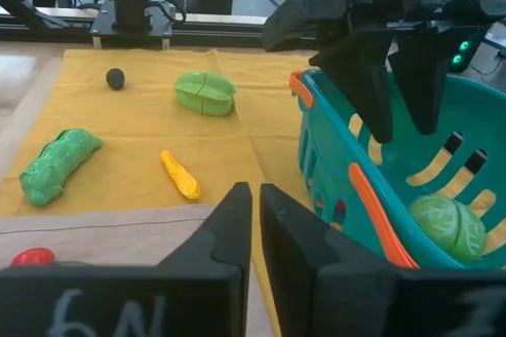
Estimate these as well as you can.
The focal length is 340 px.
Query: What's the straight-line gap from fingertip to the bumpy green vegetable at (71,148)? Tell me briefly.
Result: Around 8.9 inches to the bumpy green vegetable at (71,148).
Query: Please identify which of the small black ball at (114,75) and the basket at (502,126) is closest to the gripper fingertips. Tell me briefly.
Result: closer: the basket
Query: Before grasping, in my camera's picture, do I need to go up or down to point straight at the green fruit at (449,223)? Tell me briefly.
Result: Down, as the camera sees it.
Query: is the green fruit at (449,223) more right than the gripper fingers
Result: Yep.
